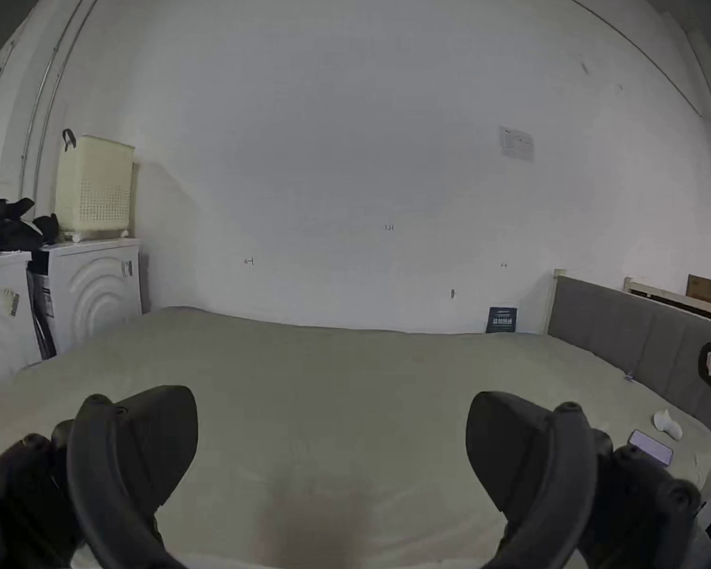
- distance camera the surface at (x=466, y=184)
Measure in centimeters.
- 116.2 cm
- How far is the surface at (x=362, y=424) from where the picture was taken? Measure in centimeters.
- 56.5 cm
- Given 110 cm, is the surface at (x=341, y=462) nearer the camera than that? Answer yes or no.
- Yes
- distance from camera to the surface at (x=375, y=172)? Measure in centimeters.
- 114.6 cm
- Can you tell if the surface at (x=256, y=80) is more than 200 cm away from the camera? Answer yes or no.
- No
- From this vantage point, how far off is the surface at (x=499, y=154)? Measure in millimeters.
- 1132 mm
